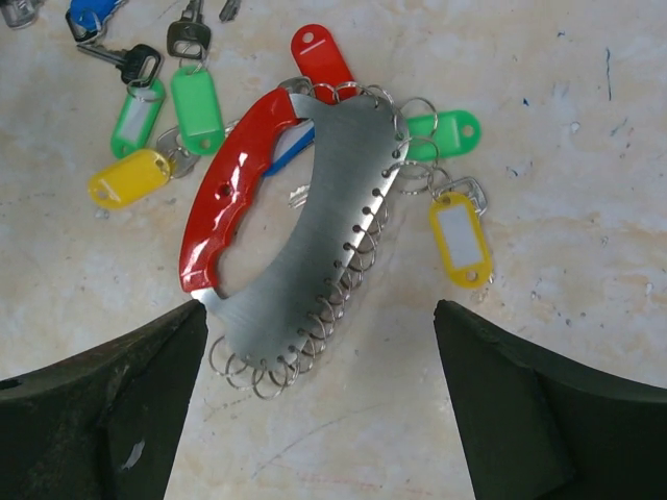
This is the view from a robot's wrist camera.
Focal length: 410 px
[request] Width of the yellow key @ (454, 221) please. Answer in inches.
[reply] It's about 0.8 inches across.
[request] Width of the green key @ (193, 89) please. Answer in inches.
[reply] It's about 0.9 inches across.
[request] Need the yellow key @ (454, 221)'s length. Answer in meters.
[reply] Roughly 0.049 meters.
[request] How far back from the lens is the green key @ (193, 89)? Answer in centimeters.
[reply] Roughly 21.7 centimeters.
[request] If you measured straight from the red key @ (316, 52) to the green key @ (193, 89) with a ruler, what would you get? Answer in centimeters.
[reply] 6.8 centimeters or so.
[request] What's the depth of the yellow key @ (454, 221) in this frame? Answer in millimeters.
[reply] Close to 202 millimeters.
